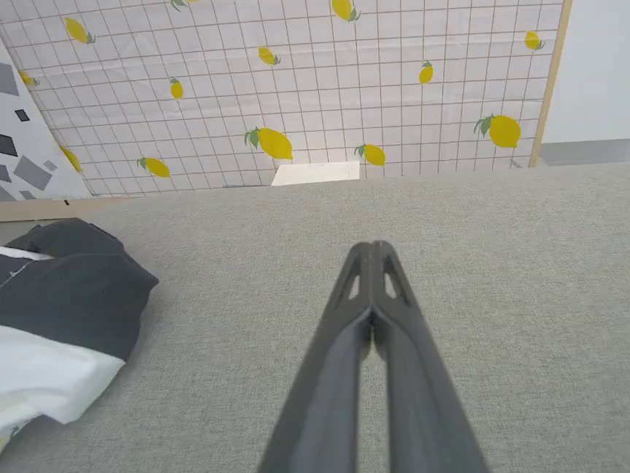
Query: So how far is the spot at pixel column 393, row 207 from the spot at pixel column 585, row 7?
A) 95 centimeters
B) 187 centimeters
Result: A
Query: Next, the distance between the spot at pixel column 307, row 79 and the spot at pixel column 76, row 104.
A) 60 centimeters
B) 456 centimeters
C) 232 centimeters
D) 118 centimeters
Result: A
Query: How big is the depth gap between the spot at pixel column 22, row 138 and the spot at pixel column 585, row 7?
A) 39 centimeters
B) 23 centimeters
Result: B
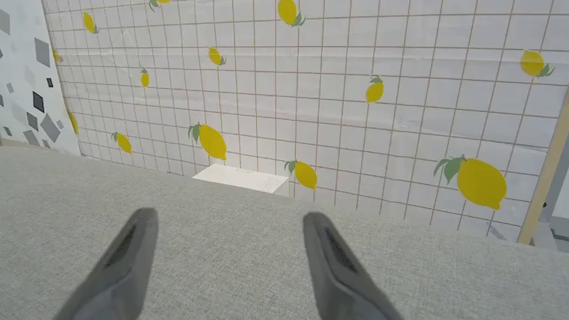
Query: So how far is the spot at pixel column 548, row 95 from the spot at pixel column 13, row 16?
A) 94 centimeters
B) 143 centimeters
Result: B
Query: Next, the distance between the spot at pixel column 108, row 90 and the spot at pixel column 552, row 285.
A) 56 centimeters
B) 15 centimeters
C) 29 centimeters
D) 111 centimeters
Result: D
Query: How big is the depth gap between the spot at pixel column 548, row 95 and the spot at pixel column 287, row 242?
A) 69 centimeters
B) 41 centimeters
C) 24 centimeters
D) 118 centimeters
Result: B
